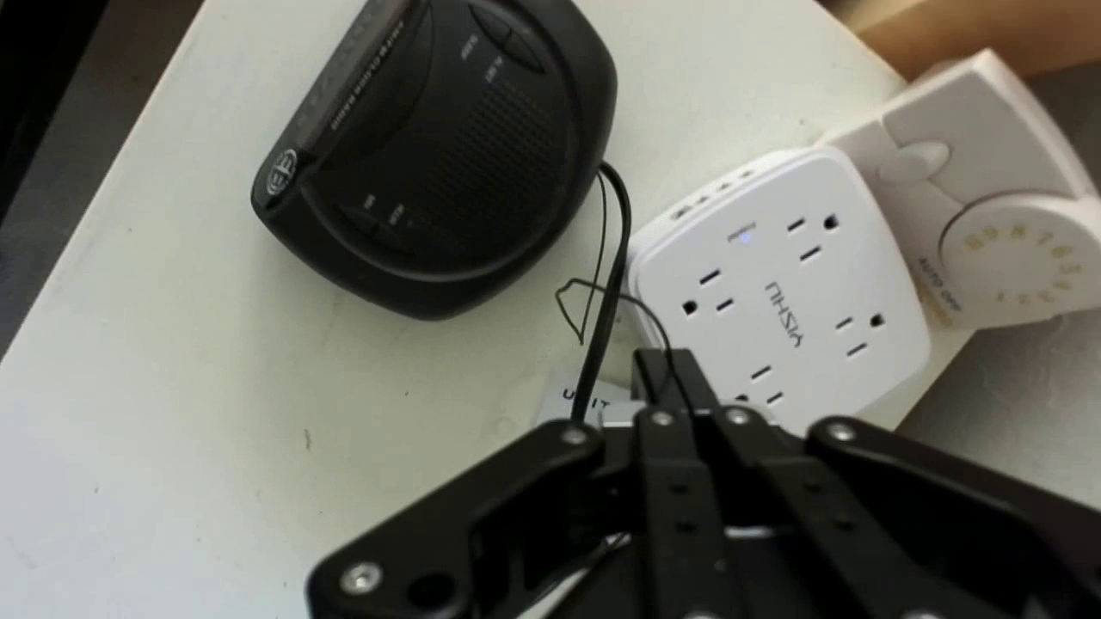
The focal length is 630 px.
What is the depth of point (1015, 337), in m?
0.30
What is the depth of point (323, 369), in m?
0.28
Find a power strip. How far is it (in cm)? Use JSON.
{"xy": [770, 276], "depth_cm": 24.3}
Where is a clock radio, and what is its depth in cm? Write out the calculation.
Pixel: (426, 177)
Opposite edges: (328, 62), (570, 218)
Apparent size = √((570 − 328)² + (218 − 62)²) = 288 px
True size ≈ 10.5 cm
Distance = focal length × true size ÷ apparent size = 630 × 10.5 ÷ 288 = 23.0 cm
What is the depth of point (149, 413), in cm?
27.8
